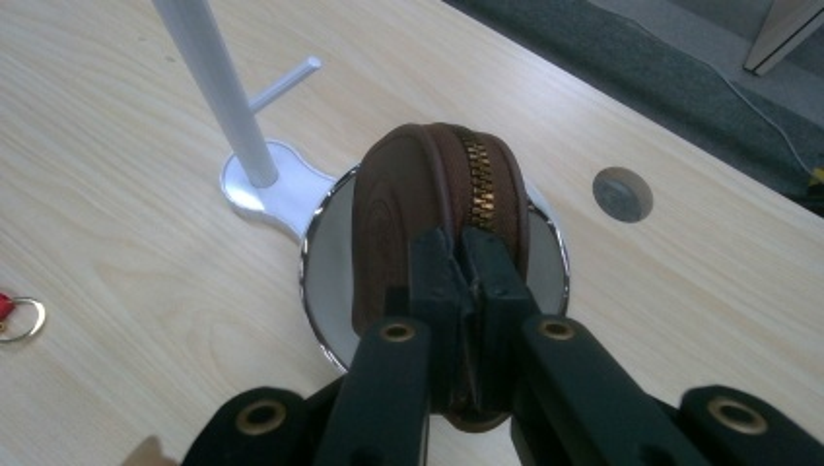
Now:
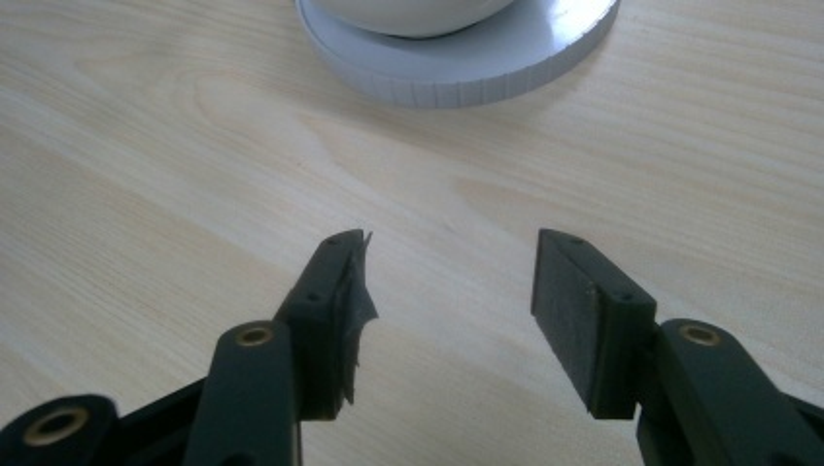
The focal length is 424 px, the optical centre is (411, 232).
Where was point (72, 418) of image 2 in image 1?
on the gripper
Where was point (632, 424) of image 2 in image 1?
out of view
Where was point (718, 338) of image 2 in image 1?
on the gripper
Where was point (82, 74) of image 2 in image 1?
[102, 283]
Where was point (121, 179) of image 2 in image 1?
[136, 420]
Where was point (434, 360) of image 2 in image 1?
out of view
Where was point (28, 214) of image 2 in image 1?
[40, 441]
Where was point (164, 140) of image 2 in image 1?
[178, 386]
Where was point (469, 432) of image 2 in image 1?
out of view
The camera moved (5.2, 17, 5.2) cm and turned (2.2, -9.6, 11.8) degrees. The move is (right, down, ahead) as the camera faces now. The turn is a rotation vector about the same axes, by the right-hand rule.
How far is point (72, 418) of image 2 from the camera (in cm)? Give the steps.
Match in image 1: it moves with the camera, so can't triangulate
Estimated depth ≈ 5.3 cm
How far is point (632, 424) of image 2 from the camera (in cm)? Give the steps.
Match in image 1: out of view, so can't triangulate
Estimated depth ≈ 13.1 cm
